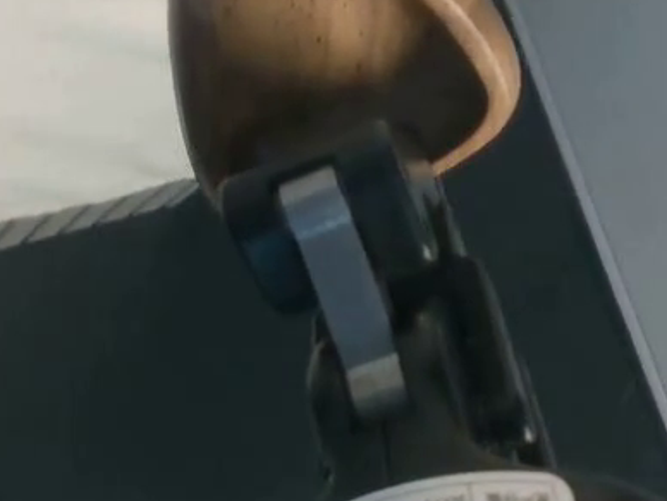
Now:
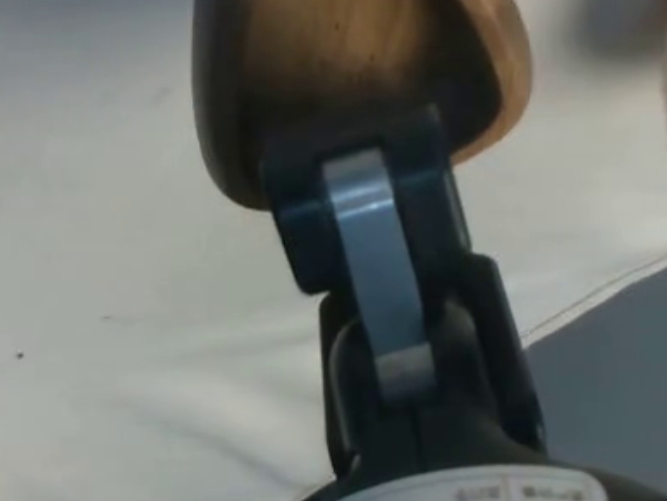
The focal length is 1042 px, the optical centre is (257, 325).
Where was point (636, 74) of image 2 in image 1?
out of view
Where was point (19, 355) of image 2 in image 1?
out of view
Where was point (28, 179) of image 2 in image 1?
out of view
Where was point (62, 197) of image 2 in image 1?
out of view
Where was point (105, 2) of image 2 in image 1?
out of view
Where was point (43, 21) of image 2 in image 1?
out of view
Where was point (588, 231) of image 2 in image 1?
out of view
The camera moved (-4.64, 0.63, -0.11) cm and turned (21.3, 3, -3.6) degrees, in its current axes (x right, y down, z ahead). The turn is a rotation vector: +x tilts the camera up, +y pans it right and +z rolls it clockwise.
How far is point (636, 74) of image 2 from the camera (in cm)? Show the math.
Same point in image 1: out of view, so can't triangulate
Estimated depth ≈ 40.7 cm
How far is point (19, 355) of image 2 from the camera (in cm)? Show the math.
Same point in image 1: out of view, so can't triangulate
Estimated depth ≈ 46.4 cm
